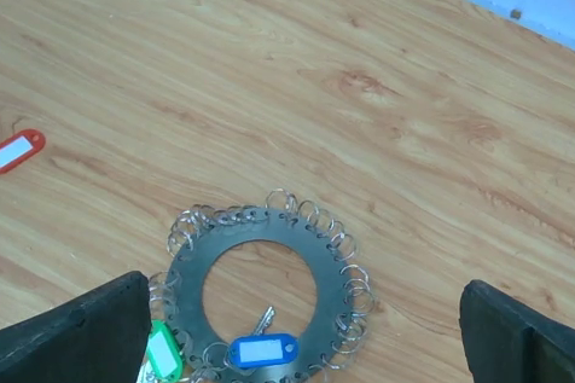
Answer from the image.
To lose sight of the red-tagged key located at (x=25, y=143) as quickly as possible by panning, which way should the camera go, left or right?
right
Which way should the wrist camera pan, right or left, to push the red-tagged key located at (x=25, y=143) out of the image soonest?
right
